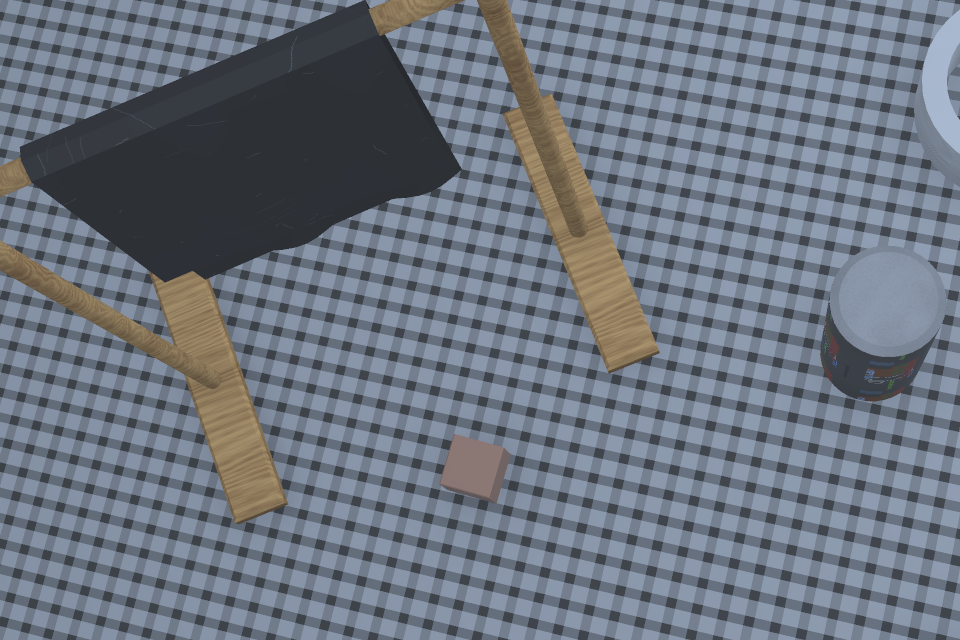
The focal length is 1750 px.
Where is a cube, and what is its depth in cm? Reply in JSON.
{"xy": [475, 468], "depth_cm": 92.9}
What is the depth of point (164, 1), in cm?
104.5
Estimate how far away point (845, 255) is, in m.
0.951
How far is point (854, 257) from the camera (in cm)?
81.7
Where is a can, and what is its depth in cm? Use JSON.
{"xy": [881, 322], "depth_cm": 80.6}
